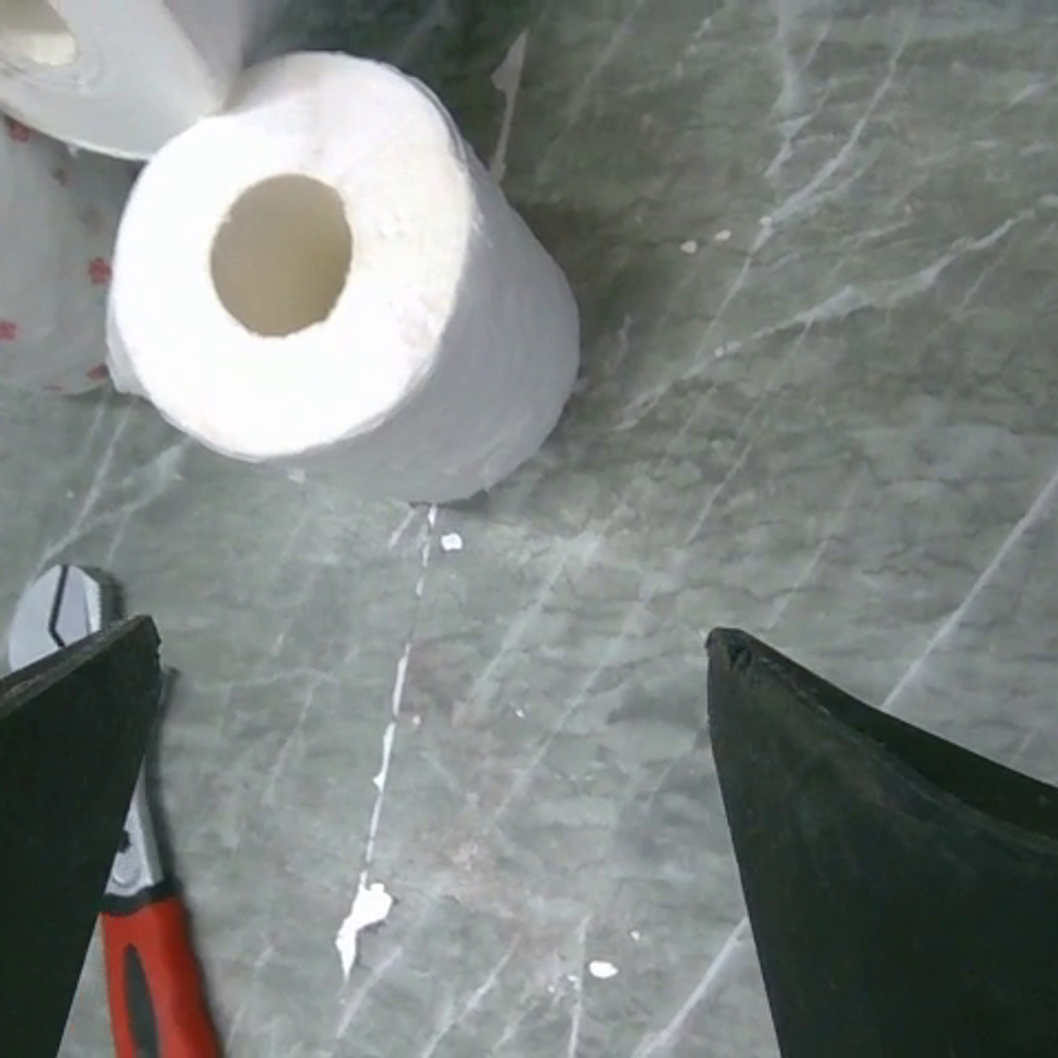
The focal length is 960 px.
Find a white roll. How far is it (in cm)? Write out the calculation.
Location: (344, 303)
Edge pixels: (195, 437), (488, 176)
Apparent span = sqrt((488 - 195)**2 + (437 - 176)**2) = 392 px
True span ~ 9.5 cm
Depth = focal length * true span / apparent span = 960 * 9.5 / 392 = 23.3 cm
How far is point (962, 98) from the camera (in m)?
0.278
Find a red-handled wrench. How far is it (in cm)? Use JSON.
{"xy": [155, 981], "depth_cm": 33.6}
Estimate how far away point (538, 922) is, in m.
0.304
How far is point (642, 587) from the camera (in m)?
0.301
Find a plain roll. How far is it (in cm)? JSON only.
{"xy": [111, 71], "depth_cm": 24.4}
